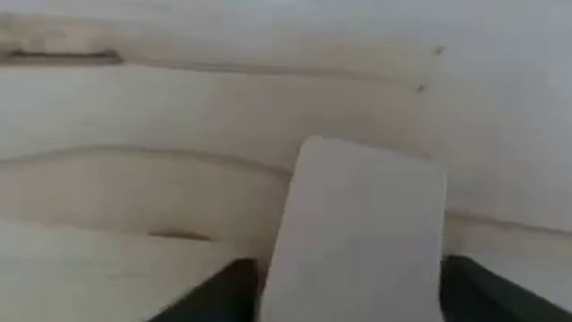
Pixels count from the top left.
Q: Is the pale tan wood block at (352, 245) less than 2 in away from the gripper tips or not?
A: Yes
